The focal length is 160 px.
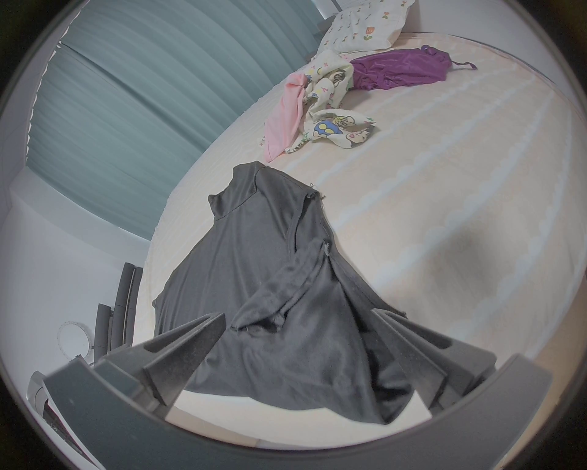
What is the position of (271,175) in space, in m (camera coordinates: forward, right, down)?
(0.264, -0.037, -0.104)

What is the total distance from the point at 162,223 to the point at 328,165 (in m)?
1.141

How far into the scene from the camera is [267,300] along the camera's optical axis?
177mm

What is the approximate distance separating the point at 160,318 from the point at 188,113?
1.572 metres

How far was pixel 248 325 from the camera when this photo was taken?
17.5 cm

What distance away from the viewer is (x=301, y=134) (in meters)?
0.269

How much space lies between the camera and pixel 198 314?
253mm

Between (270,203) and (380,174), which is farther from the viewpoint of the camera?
(270,203)

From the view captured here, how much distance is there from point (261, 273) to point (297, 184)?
137mm

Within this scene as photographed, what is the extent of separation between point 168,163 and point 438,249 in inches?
79.48

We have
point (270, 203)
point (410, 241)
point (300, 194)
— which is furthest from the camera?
point (270, 203)

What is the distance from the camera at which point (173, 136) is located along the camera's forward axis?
1.126m

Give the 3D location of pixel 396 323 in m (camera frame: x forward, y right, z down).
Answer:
(0.065, 0.053, 0.045)

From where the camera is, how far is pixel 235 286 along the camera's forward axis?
22.5 centimetres

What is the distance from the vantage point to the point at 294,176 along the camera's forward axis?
10.13 inches

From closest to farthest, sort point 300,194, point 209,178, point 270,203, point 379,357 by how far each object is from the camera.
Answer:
point 379,357
point 300,194
point 270,203
point 209,178

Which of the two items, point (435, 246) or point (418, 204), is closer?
point (435, 246)

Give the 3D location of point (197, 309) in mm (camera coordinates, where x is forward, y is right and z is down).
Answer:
(259, -185, 143)

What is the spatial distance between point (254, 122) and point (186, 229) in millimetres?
515

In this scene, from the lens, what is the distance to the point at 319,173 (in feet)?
0.749

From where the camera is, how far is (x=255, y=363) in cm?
15.1

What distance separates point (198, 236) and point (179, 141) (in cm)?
146.6

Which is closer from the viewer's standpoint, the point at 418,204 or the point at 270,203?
the point at 418,204
